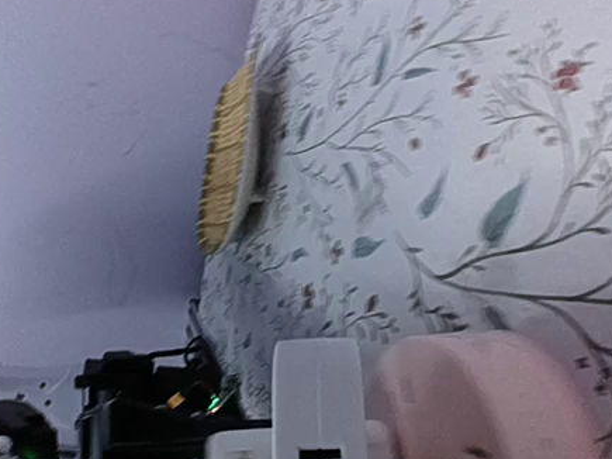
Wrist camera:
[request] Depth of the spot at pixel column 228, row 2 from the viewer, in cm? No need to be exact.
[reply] 67 cm.
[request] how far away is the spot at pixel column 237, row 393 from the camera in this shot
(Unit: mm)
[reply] 412 mm.
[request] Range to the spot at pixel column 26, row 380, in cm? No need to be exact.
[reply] 42 cm.
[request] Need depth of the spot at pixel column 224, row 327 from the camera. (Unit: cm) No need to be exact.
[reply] 48 cm.
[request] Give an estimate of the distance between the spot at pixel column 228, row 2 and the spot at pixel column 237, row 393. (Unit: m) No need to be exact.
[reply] 0.56 m.
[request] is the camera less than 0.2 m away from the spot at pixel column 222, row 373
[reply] No.
